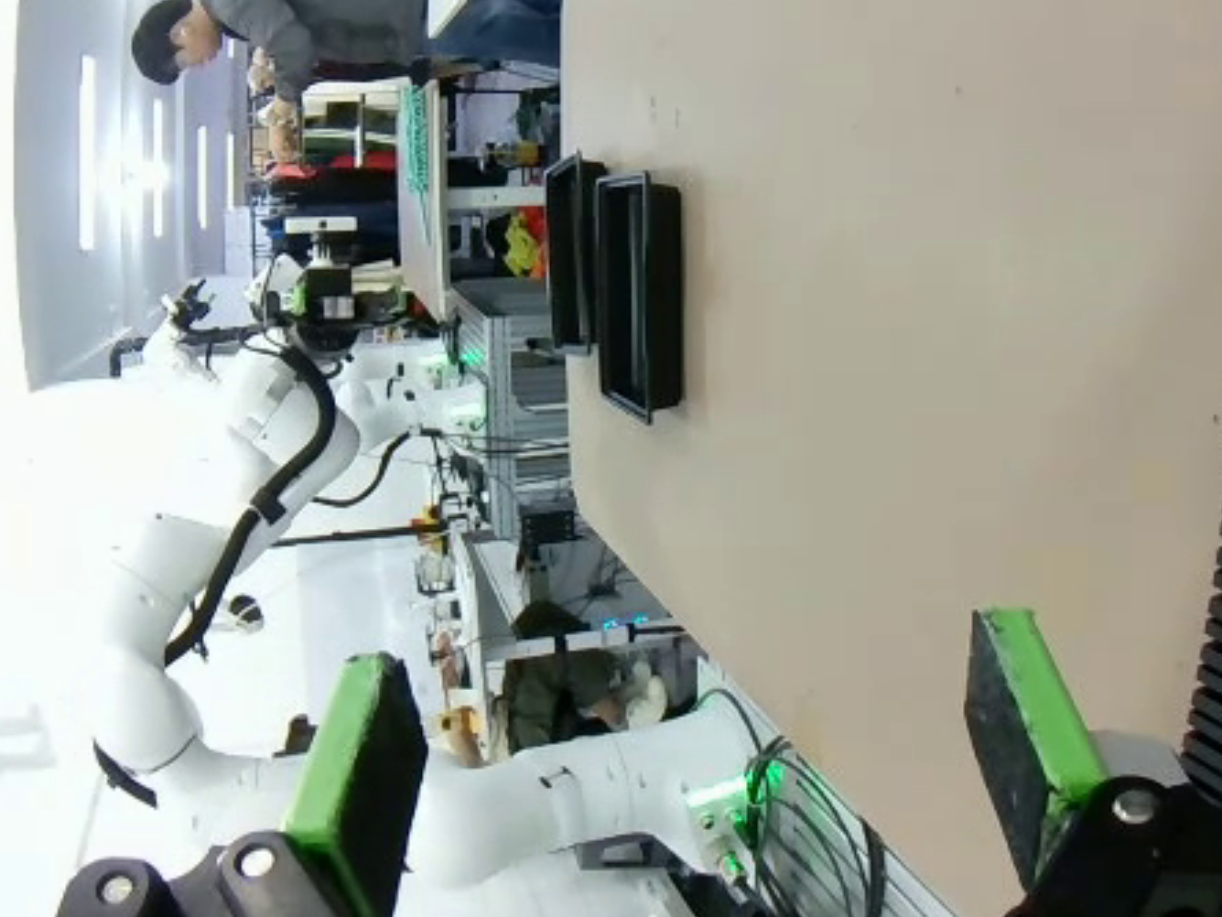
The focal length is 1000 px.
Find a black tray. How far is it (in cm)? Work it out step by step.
Location: (635, 207)
Edge pixels: (639, 174), (639, 418)
Span in the image = 418 − 174 = 244 px
True span ≈ 19.4 cm
Depth = focal length × true span / span in the image = 1000 × 19.4 / 244 = 79.5 cm
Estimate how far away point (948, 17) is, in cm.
41.0
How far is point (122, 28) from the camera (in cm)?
469.1
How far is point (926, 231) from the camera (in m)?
0.444
